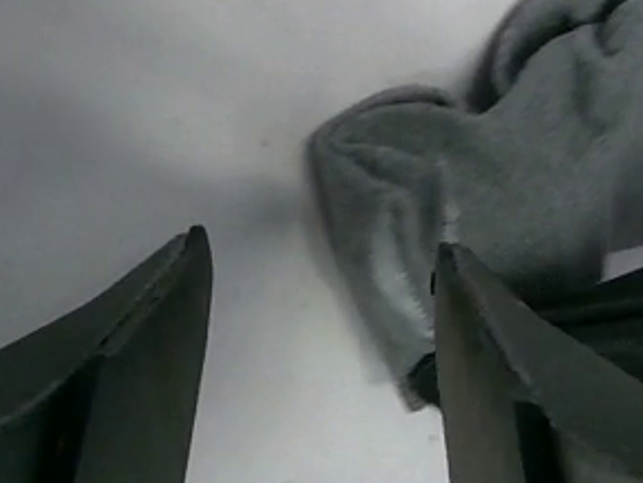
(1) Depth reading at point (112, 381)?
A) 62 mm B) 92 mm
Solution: B
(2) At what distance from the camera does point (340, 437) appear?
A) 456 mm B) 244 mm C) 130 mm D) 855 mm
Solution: B
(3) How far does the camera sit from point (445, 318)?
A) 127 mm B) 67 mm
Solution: A
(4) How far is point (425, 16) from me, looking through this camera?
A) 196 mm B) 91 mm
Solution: A
